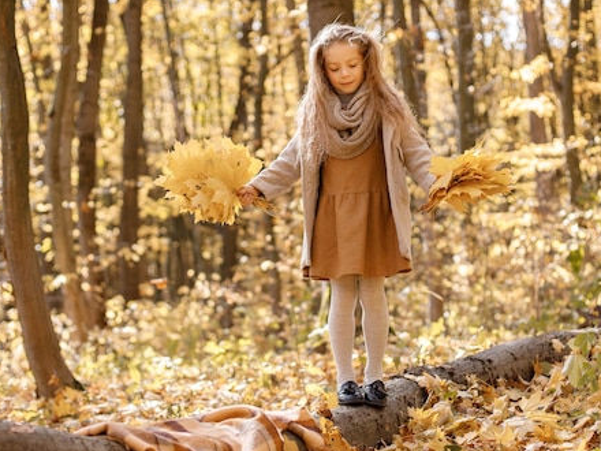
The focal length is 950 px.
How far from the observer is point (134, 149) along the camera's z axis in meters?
15.7

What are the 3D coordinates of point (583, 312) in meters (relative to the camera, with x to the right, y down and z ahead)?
(2.58, 0.79, 8.65)

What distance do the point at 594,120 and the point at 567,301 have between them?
38.5 ft

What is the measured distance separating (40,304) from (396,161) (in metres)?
3.71

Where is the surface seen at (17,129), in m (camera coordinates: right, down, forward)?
(-2.19, -0.74, 7.35)

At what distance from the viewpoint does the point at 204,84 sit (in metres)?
31.8

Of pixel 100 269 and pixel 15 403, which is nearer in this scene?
pixel 15 403

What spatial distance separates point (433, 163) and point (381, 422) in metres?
1.33

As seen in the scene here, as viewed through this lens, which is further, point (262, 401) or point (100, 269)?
point (100, 269)

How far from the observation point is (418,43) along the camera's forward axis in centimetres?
1528

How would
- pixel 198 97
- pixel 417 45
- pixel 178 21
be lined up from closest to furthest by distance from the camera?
pixel 417 45 < pixel 178 21 < pixel 198 97

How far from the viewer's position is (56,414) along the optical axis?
687cm

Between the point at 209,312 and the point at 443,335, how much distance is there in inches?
262

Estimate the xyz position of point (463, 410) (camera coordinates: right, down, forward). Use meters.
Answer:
(0.88, 1.00, 5.15)

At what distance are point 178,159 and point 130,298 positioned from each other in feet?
39.8

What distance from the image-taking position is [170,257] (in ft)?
119

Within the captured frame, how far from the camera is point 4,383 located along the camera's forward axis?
9560 millimetres

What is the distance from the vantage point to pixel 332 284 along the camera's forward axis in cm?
532

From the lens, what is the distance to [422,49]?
702 inches

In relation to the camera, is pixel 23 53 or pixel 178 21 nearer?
pixel 23 53

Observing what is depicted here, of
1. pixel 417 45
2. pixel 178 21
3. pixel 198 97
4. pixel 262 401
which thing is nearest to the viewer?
pixel 262 401

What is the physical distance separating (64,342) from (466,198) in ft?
28.4

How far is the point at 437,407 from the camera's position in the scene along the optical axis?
489 centimetres
